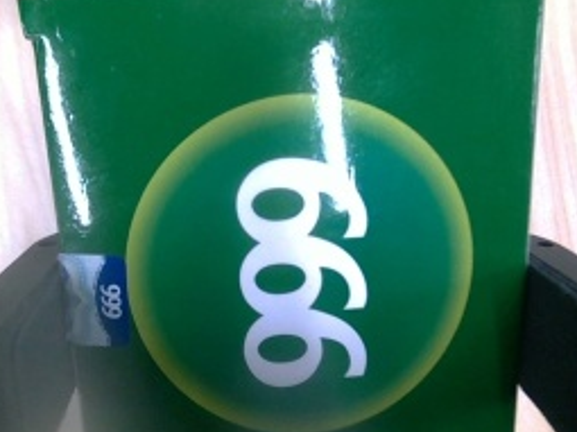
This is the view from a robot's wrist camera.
If I'm looking through this camera, how far away is pixel <514, 177>? A rough figure will do. Write numbers in words.
eight centimetres
From where this photo was taken, how far away is pixel <281, 333>? A rough figure will do. Write numbers in words.
eight centimetres
Compute the depth of pixel <573, 338> in camera coordinates. A rough figure will do. Write numbers in words.
seven centimetres
I'd like to know the distance between pixel <363, 344> and pixel <197, 238>. A rough figure will do. Write numbers in words.
three centimetres
i need the depth for pixel <197, 238>
A rough figure will do. Write numbers in words.
seven centimetres
How far off is pixel <437, 75> from pixel <573, 338>? A rough figure will do. Write numbers in words.
four centimetres
